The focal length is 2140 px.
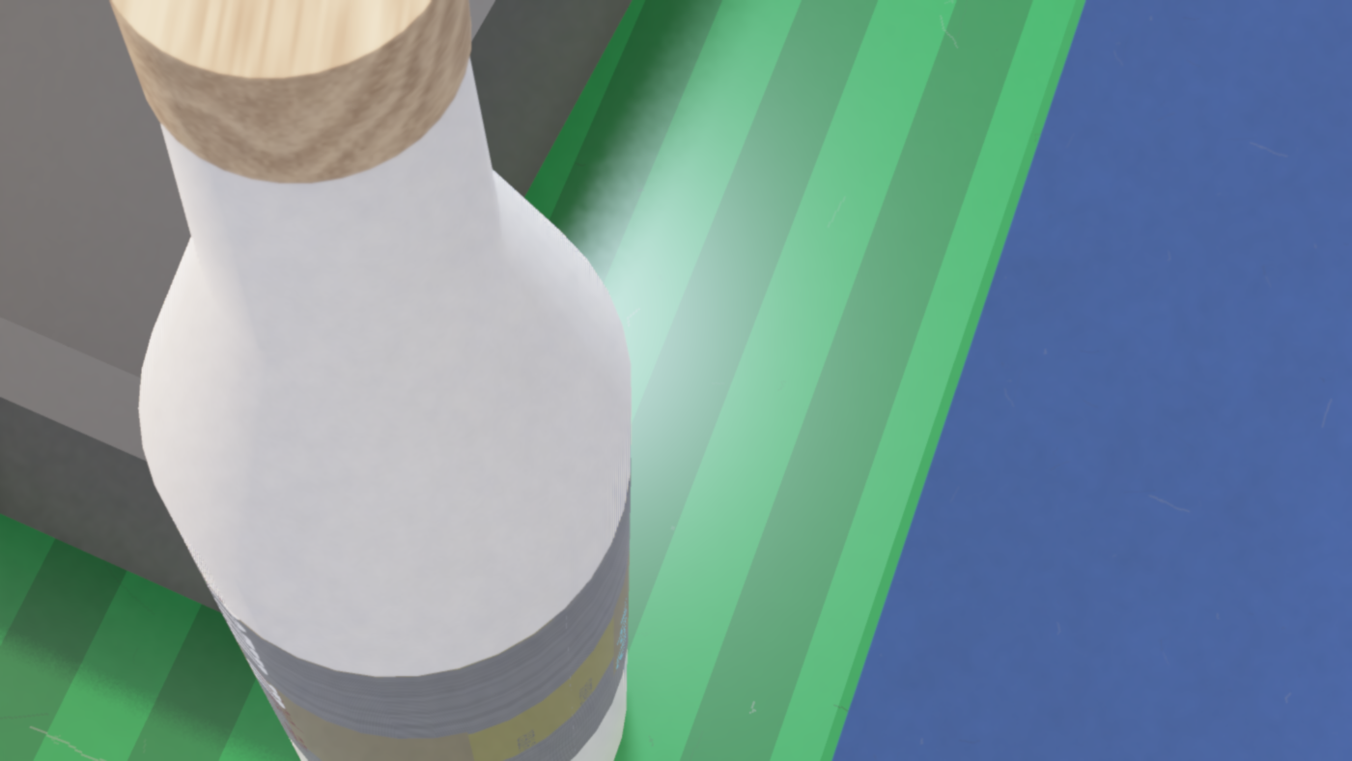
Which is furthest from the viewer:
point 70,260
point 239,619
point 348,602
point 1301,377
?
point 1301,377

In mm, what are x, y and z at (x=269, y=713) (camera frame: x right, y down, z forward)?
(-73, 60, 385)

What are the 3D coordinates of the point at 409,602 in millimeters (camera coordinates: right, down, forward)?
(-31, 26, 247)

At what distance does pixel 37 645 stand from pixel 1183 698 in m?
0.955

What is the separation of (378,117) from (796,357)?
0.794 ft

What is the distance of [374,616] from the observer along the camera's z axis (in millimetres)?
249

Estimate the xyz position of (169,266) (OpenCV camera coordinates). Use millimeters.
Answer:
(-99, -22, 418)

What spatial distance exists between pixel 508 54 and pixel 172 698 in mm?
131

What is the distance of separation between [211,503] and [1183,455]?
3.675ft

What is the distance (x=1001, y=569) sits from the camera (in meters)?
1.270

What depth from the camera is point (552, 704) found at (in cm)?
30.7

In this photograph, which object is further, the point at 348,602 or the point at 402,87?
the point at 348,602

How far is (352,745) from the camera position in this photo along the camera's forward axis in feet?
1.004

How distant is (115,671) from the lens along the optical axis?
0.387 m

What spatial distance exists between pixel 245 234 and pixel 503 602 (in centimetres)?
7.3

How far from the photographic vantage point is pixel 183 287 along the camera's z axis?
0.232 m

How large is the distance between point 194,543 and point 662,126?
0.677 feet

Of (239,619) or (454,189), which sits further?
(239,619)

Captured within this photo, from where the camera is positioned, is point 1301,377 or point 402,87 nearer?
point 402,87

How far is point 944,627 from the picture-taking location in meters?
1.254

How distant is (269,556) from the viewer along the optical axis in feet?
0.800

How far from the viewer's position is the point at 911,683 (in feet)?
4.066

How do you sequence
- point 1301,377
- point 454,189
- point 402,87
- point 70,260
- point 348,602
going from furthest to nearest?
point 1301,377, point 70,260, point 348,602, point 454,189, point 402,87
